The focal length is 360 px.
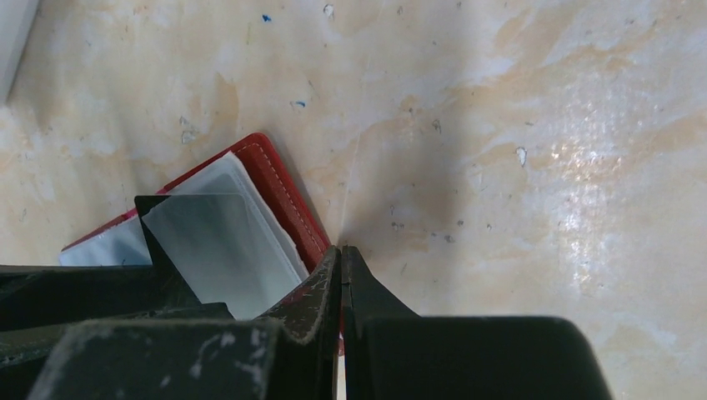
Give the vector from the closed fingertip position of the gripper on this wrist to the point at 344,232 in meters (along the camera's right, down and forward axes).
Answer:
(0.000, -0.008, 0.002)

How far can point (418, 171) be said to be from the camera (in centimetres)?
13.5

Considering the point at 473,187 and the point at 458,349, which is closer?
the point at 458,349

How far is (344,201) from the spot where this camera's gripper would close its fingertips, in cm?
2.1

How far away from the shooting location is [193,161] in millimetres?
166

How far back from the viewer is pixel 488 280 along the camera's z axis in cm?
13.7

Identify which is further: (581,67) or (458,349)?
(581,67)

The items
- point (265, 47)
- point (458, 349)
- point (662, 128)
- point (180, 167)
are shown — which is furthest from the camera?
point (180, 167)

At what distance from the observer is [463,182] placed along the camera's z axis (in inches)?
5.14

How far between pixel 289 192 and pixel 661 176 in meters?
0.13

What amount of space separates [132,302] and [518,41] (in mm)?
188

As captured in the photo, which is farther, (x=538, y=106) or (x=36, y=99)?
(x=36, y=99)

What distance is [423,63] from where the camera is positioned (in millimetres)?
124

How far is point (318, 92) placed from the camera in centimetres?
13.8

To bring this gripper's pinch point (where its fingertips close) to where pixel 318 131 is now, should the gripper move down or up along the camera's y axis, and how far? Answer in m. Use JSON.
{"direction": "up", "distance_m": 0.049}

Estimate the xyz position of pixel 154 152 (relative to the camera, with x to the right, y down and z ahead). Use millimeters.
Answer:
(-95, -24, 171)

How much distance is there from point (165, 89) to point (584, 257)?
18.2cm

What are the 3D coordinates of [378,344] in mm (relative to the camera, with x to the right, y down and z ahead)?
(2, 13, 33)

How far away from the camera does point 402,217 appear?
0.464 ft

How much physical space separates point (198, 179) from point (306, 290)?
0.09m

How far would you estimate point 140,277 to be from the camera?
0.538ft

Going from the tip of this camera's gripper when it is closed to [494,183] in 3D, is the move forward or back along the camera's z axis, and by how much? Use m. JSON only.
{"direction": "back", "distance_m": 0.022}

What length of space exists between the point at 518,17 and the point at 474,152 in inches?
1.73

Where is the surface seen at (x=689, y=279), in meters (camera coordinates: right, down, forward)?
(0.109, 0.025, 0.116)

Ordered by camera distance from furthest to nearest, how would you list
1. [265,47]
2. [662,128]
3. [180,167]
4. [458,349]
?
[180,167] → [265,47] → [662,128] → [458,349]

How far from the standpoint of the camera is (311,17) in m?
0.13

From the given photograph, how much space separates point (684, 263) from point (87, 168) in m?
0.26
